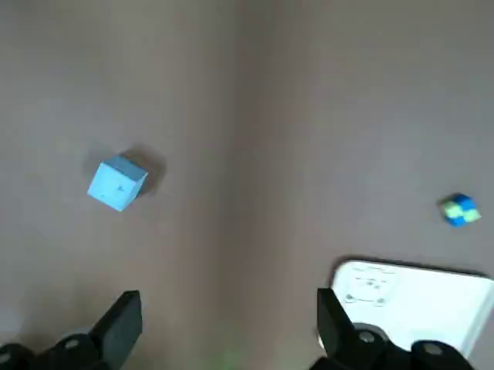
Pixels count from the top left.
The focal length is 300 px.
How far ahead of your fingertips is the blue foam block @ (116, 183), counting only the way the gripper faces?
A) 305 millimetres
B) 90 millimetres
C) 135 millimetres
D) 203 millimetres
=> A)
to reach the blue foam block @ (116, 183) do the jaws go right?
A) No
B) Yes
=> A)
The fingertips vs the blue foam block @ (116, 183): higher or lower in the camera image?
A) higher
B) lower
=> B)
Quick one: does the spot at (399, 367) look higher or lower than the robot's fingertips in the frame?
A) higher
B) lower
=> B)
